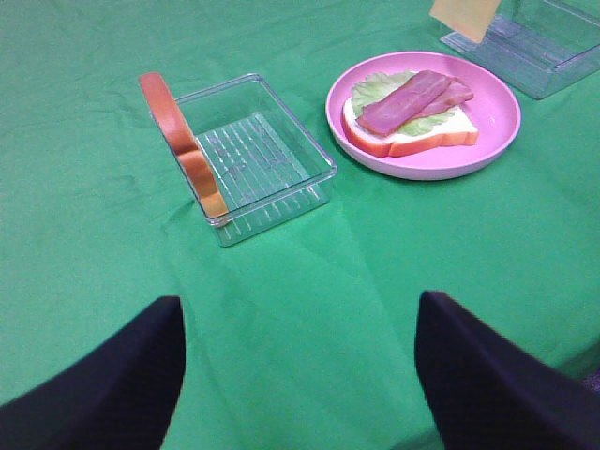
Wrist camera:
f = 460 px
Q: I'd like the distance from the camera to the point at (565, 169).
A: About 48.5 cm
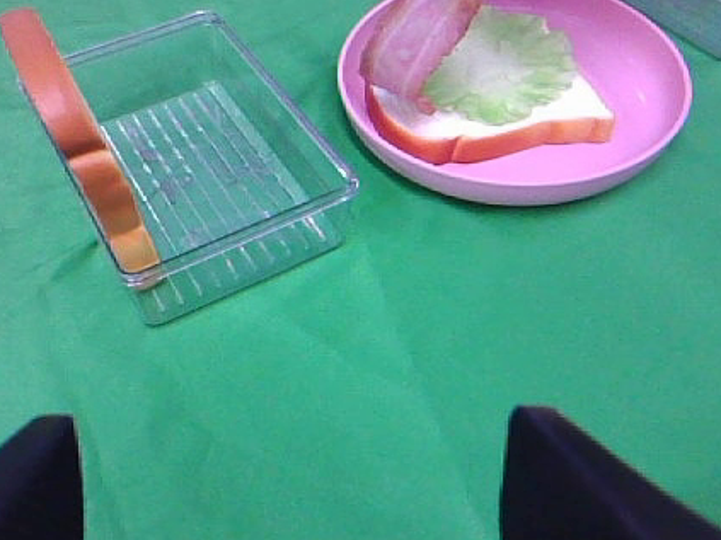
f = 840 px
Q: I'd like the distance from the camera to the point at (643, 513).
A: About 9.2 cm
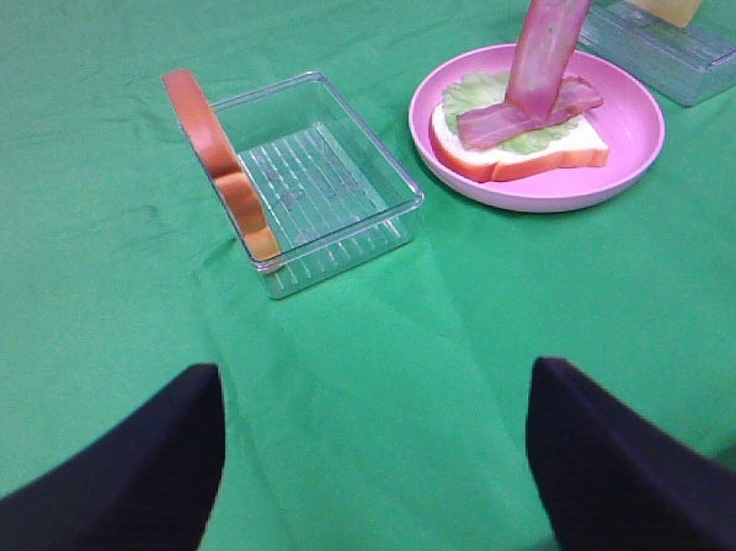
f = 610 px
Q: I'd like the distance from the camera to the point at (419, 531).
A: About 34.3 cm
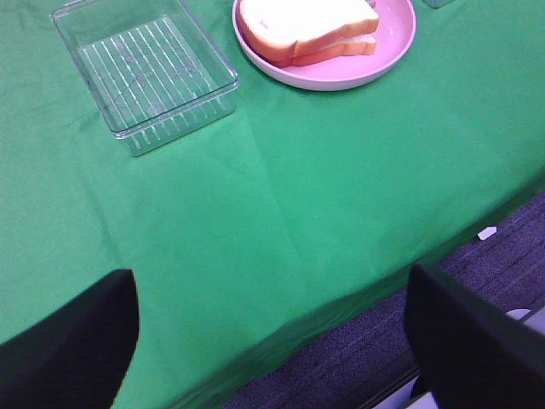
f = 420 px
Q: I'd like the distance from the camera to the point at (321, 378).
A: About 100.3 cm
